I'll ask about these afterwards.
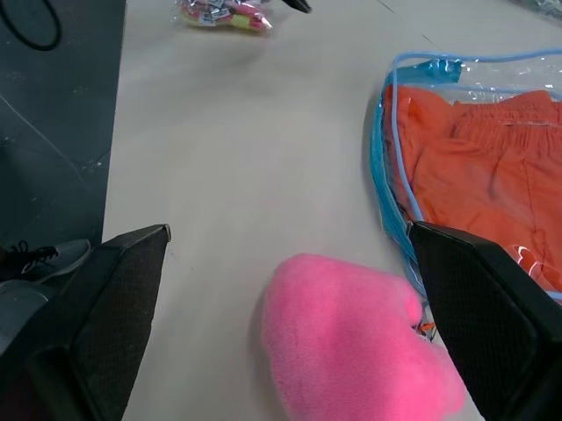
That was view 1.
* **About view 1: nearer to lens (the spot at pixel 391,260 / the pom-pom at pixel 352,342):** the pom-pom at pixel 352,342
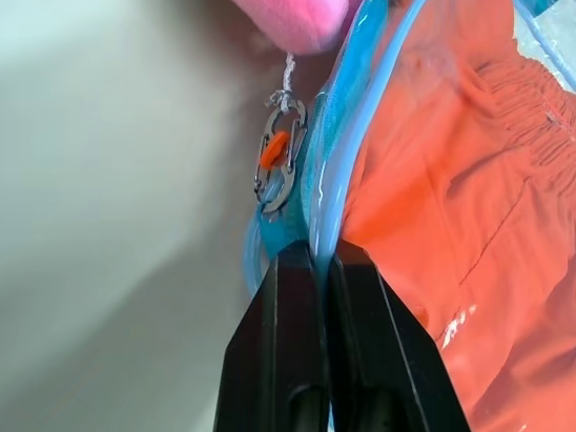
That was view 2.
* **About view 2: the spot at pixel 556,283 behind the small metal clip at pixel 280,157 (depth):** 5.4 cm
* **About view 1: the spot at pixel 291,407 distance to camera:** 13.6 cm
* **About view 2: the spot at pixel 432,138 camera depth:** 13.6 cm
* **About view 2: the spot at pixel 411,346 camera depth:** 6.4 cm
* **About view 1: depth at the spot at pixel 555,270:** 20.7 cm
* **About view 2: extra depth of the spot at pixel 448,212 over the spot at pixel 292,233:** 3.1 cm
